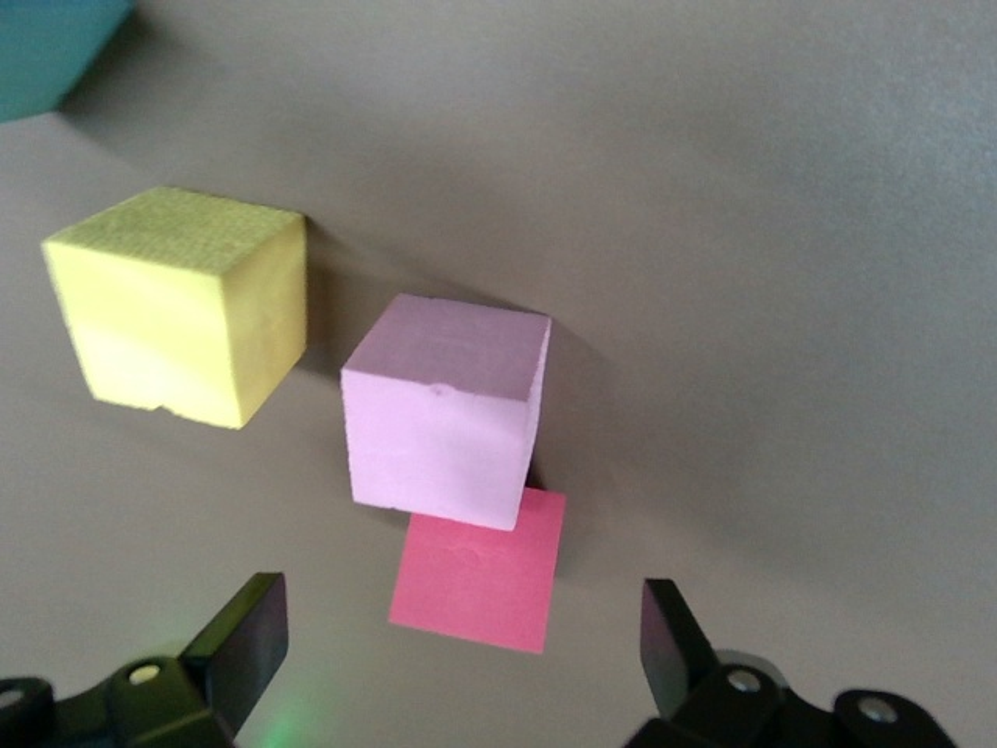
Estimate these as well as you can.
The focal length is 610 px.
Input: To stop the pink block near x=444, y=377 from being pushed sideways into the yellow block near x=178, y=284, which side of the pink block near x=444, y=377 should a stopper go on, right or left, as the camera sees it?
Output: left
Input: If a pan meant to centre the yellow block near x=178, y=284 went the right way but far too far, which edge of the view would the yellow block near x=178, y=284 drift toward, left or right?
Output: right
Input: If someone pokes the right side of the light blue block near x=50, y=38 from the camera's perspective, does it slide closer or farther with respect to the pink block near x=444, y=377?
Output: farther
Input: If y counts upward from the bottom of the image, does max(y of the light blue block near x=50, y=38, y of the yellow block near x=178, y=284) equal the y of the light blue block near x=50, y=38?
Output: yes
